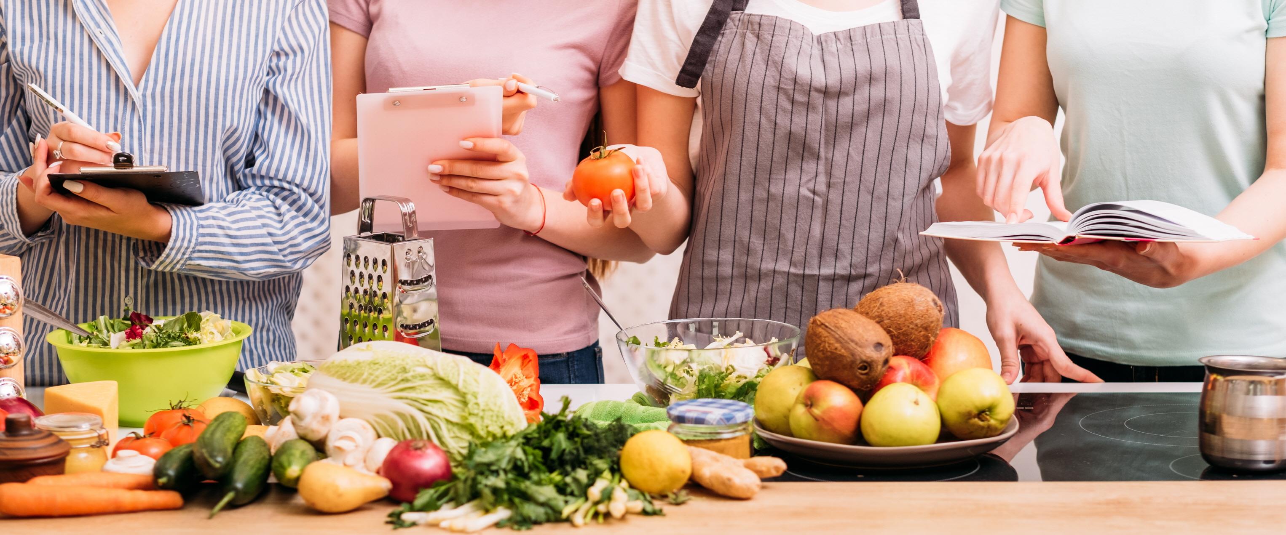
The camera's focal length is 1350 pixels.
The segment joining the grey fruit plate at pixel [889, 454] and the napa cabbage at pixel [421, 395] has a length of 51 centimetres.
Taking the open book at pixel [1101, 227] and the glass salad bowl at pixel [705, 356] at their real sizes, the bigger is the open book.
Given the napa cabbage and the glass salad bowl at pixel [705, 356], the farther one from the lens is the glass salad bowl.
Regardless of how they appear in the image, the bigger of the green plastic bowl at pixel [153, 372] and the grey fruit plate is the grey fruit plate.
